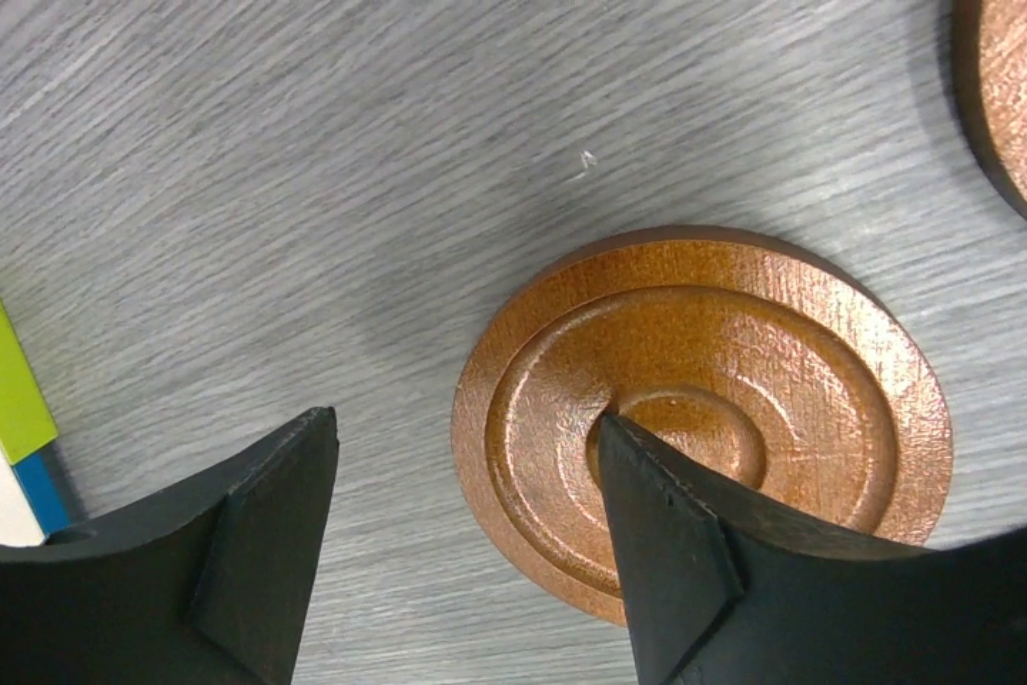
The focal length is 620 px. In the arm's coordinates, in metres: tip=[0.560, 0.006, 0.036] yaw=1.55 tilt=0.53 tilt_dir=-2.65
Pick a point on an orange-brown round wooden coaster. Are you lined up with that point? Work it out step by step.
Orange-brown round wooden coaster: pixel (692, 328)
Where the gripper would land: (471, 411)
Error right in the picture ≈ 0.048 m
Error up in the picture ≈ 0.027 m
Picture right, in the arm's axes = (cos(yaw), sin(yaw)) = (cos(1.55), sin(1.55)) = (0.021, 1.000)
Picture up, in the arm's axes = (-sin(yaw), cos(yaw)) = (-1.000, 0.021)
Move = error right × picture right + error up × picture up = 0.048 × (0.021, 1.000) + 0.027 × (-1.000, 0.021) = (-0.026, 0.049) m
New position = tip + move = (0.560, 0.006) + (-0.026, 0.049) = (0.534, 0.055) m
Distance to move = √((-0.026)² + 0.049²) = 0.055 m
Lined up (within 0.02 m)? 0.055 ≥ 0.02, so no
